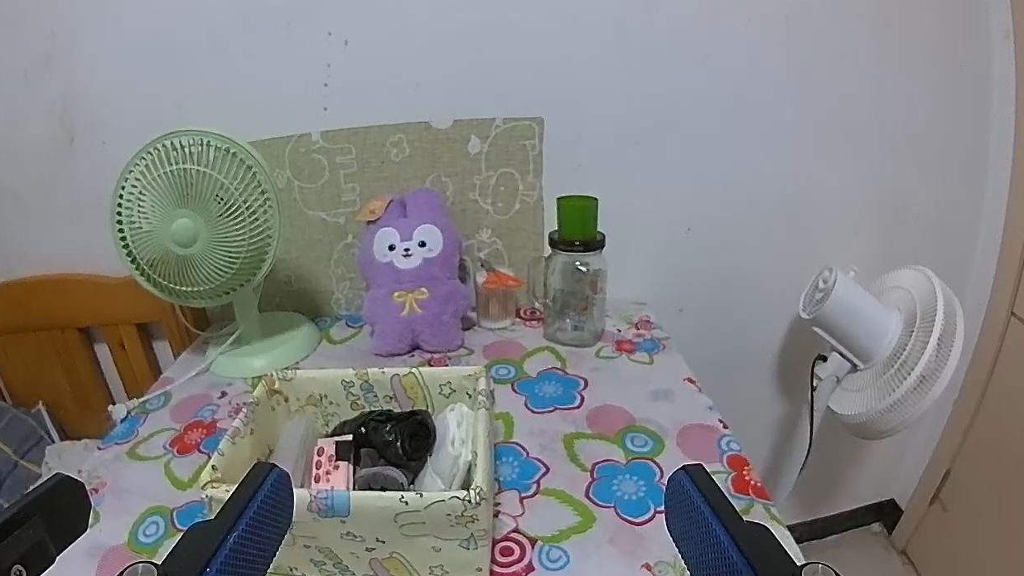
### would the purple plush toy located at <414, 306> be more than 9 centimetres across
Yep.

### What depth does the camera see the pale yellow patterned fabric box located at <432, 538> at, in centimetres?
30.5 centimetres.

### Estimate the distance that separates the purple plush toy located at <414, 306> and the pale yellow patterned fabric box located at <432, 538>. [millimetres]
367 millimetres.

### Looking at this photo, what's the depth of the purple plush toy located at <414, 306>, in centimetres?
63.0 centimetres.

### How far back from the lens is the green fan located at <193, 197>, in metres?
0.478 metres.

